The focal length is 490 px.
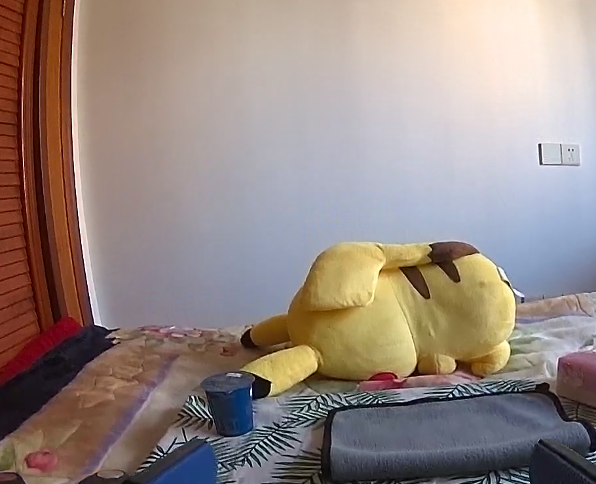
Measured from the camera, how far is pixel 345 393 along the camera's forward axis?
63.5 centimetres

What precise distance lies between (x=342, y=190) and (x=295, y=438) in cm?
126.8

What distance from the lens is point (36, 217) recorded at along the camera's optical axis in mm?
860

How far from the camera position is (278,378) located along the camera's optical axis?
0.67 m

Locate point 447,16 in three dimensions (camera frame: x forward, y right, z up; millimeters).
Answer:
(1608, 507, 854)

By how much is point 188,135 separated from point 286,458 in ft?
4.88

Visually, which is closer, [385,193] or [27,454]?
[27,454]

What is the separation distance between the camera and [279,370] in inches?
26.60

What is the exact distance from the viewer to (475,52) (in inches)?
63.23

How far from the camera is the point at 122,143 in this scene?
180.7cm

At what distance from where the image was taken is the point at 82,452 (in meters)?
0.52

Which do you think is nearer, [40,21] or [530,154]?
[40,21]

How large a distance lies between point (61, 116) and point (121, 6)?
50.8cm

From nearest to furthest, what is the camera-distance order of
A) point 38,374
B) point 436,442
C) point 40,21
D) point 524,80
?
point 436,442 → point 38,374 → point 40,21 → point 524,80

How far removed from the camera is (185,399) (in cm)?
70.3

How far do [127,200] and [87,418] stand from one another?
134.1 centimetres

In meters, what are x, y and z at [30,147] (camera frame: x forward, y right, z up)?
(0.846, -0.528, 0.204)

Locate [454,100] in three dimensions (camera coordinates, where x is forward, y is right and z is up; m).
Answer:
(1.633, 0.536, 0.522)

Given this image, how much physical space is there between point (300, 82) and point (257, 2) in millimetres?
377

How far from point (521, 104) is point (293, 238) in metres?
0.96

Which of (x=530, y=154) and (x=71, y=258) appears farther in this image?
(x=71, y=258)

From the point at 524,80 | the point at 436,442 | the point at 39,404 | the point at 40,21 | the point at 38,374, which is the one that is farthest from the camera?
the point at 524,80

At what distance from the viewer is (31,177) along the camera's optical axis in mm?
849
